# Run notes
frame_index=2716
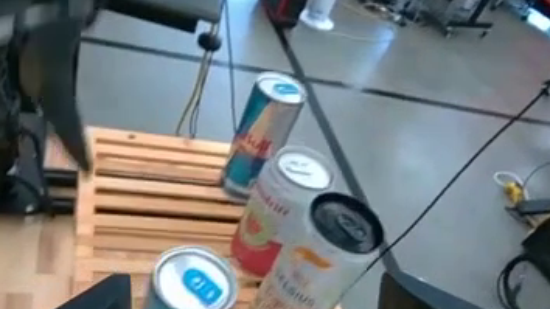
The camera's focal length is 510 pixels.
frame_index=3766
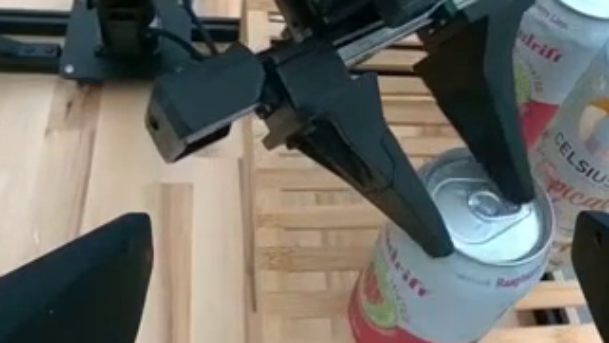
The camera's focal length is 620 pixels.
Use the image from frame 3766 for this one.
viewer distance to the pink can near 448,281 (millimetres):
230
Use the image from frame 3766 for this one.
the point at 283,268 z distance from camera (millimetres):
350
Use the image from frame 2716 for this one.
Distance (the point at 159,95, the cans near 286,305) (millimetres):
2154
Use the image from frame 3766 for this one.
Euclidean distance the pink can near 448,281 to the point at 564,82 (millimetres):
184
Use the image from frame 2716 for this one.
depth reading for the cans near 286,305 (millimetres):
364
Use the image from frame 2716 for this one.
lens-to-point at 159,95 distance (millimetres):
2405
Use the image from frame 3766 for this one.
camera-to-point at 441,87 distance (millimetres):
254
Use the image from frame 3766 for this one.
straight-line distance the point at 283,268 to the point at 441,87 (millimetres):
147
